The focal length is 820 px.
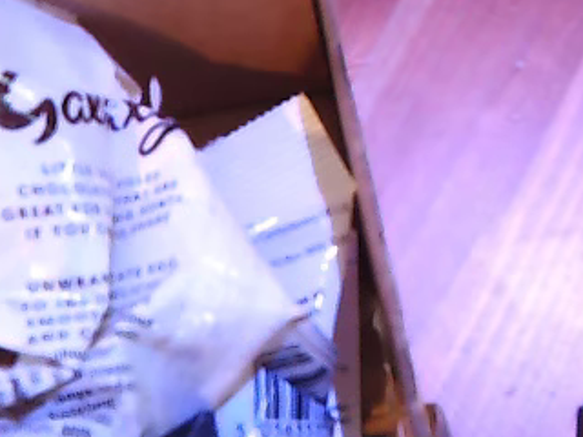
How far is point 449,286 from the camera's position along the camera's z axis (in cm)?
17.5

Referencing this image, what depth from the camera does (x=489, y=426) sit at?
0.164m

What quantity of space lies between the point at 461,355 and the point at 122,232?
8.4 centimetres

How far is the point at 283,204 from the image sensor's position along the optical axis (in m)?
0.122

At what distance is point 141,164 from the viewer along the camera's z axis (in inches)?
4.70

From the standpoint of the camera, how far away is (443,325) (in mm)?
173

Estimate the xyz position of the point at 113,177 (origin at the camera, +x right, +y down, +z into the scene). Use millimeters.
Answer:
(-25, -6, 118)

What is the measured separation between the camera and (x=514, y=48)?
0.184 metres

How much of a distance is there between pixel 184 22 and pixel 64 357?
7.0 cm

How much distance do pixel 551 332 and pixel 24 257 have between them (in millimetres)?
106

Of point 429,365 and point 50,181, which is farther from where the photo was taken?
point 429,365

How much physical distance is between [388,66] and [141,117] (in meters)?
0.085

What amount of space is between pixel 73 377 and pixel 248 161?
0.040 m

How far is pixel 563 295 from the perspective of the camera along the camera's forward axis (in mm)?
168

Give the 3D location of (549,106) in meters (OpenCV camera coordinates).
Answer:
(0.057, -0.025, 0.178)

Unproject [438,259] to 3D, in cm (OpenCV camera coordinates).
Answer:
(3.2, 0.9, 17.7)

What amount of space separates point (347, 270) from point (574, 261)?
0.074 metres

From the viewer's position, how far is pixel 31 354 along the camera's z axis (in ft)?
0.358

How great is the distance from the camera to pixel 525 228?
17.5cm
